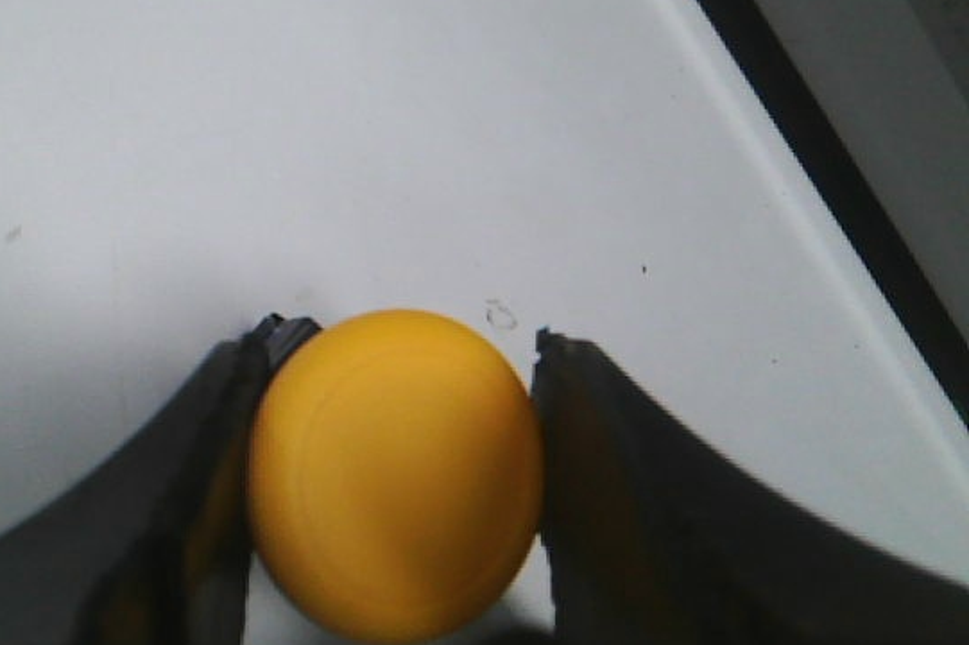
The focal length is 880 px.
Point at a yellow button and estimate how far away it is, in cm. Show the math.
Position in the image: (398, 448)
Endpoints: (249, 477), (540, 477)
Apparent size = 540 − 249 = 291 px
True size ≈ 3.6 cm
Distance from the camera = focal length × true size ÷ apparent size = 880 × 3.6 ÷ 291 = 10.9 cm
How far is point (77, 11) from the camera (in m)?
0.17
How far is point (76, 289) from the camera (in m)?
0.16
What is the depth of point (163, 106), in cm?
17.5
